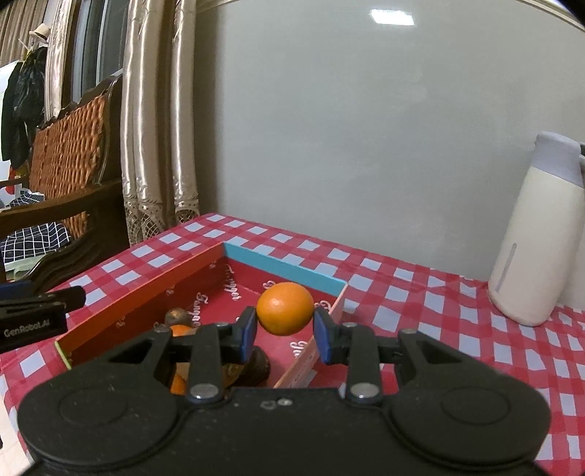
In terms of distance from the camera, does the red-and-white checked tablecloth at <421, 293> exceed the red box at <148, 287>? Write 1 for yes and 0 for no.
1

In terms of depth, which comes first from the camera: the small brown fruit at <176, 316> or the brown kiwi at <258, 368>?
the brown kiwi

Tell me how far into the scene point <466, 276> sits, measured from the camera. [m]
0.415 meters

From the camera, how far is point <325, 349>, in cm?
9.4 centimeters

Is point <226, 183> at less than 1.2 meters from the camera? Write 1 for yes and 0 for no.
1

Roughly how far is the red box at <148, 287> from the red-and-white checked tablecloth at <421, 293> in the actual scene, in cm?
34.3 centimeters

